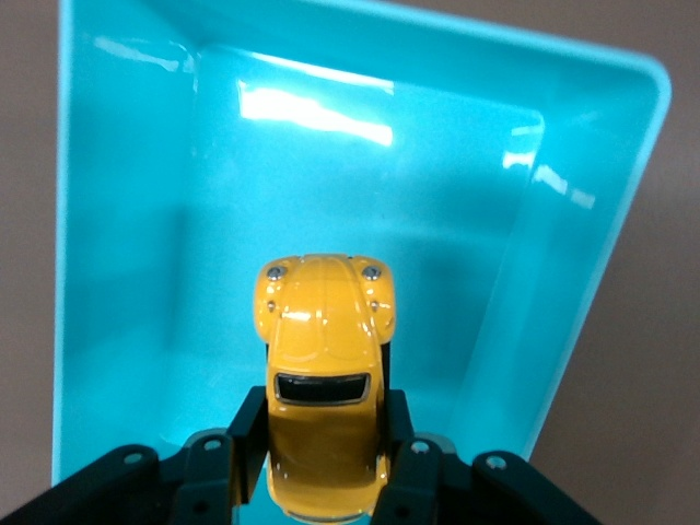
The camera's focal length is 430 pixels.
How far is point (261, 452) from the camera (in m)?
0.14
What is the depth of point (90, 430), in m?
0.25
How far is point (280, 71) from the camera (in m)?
0.26
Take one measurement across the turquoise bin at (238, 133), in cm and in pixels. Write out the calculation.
Real span ~ 24.5 cm
Edge pixels: (58, 240), (614, 240)
Span in pixels = 614 - 58 = 556 px
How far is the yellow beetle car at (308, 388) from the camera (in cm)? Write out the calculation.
Real span ~ 3.8 cm
Edge pixels: (267, 388), (384, 388)
Span in pixels = 384 - 267 = 117 px
Distance = focal length * real span / span in pixels = 430 * 3.8 / 117 = 14.0 cm
